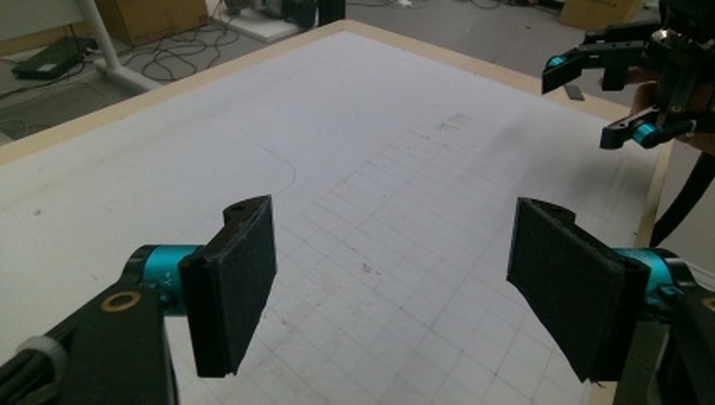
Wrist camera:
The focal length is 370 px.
What's the length of the vector from the surface at (388, 193) to the mat at pixel (354, 169) in centimetres? Number only. Answer: 4.6
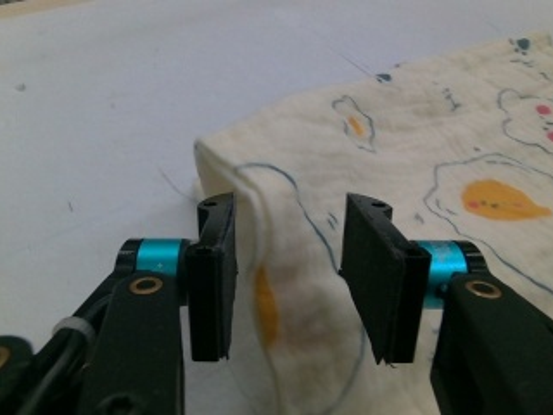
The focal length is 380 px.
What's the length of the vector from the surface at (168, 277) to the surface at (408, 218) in centimetres? Number only. Answer: 12.5
